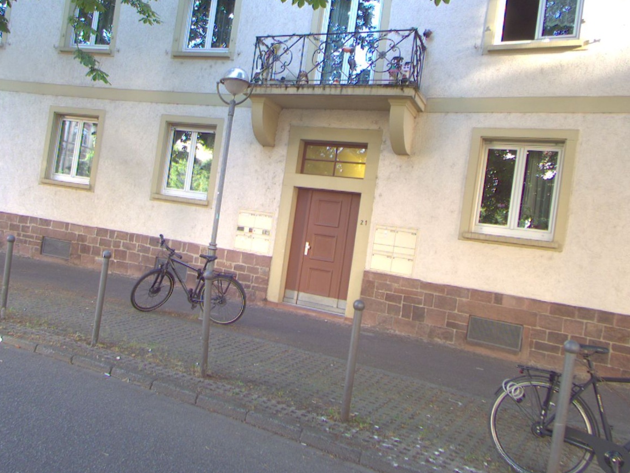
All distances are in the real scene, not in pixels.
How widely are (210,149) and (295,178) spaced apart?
243cm

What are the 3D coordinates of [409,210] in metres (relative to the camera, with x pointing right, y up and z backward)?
(1.61, 0.44, -9.72)

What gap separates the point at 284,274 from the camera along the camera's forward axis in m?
10.5

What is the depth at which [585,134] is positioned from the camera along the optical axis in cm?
871

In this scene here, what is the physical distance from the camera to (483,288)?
30.0ft

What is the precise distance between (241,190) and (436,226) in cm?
385

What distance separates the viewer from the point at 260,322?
8.70 metres

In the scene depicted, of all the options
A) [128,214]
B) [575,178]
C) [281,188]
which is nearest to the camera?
[575,178]

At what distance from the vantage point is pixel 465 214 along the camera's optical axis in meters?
9.36

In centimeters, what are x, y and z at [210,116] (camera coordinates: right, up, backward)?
(-219, 243, -1112)

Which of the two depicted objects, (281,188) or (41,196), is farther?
(41,196)

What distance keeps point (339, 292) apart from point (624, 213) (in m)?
4.60

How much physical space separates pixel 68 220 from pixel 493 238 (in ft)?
29.2

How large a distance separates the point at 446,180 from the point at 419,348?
9.02 ft

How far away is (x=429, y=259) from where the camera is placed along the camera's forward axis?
954 cm

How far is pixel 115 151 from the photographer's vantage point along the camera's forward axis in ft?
38.2

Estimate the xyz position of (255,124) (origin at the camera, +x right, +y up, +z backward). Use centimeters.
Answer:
(-114, 203, -1011)

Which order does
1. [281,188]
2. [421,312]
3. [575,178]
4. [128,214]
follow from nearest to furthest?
[575,178], [421,312], [281,188], [128,214]

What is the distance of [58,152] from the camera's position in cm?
1215

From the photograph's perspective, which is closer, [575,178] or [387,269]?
[575,178]

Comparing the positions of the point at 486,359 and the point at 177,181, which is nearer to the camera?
the point at 486,359

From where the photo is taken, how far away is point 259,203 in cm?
1075

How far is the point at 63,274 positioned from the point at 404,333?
270 inches
